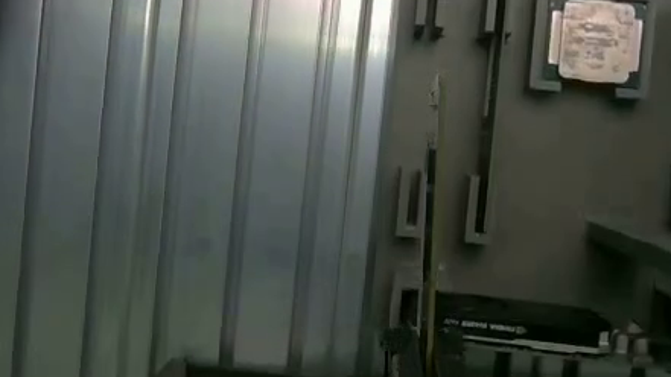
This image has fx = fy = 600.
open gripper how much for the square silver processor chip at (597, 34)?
Somewhere near 0.050 metres.
